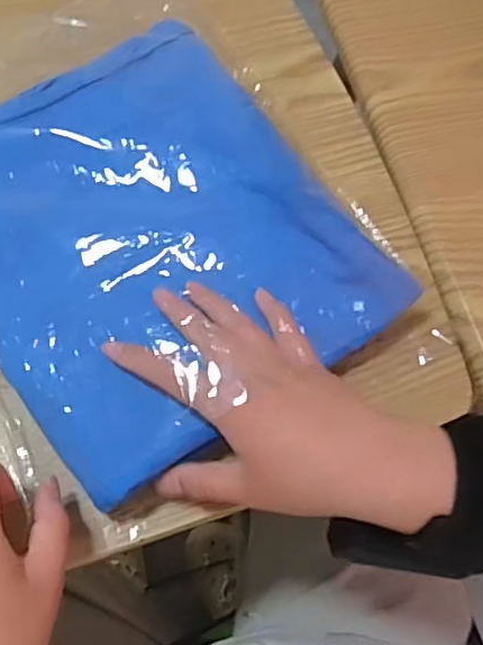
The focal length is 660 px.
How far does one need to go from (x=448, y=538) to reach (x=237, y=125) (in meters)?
0.258

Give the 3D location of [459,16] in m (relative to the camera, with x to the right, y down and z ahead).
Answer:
(0.171, -0.244, 0.537)

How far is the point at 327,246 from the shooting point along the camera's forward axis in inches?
16.06

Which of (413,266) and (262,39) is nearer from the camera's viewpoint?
(413,266)

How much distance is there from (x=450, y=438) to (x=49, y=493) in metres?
0.202

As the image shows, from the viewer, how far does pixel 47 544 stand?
323 mm

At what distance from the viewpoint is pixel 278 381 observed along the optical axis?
348 millimetres

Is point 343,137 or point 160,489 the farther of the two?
point 343,137

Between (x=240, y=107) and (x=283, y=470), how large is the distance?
23.0 centimetres

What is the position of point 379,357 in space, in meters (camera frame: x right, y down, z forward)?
(0.085, 0.022, 0.434)

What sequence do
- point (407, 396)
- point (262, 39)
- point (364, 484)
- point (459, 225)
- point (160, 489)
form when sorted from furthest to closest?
1. point (262, 39)
2. point (459, 225)
3. point (407, 396)
4. point (160, 489)
5. point (364, 484)

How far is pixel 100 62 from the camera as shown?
43.7cm

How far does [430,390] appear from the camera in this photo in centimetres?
42.7

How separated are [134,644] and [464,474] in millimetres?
382

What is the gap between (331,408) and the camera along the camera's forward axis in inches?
13.21

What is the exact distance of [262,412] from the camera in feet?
1.108

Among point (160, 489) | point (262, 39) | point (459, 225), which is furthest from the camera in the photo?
point (262, 39)

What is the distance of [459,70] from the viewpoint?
51.8cm

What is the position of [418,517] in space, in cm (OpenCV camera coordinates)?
(7.7, 8.6, 31.1)

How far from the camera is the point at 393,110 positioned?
0.500m

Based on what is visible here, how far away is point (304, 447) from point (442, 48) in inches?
13.99

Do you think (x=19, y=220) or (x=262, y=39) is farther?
(x=262, y=39)

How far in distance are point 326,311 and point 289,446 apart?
0.332 ft
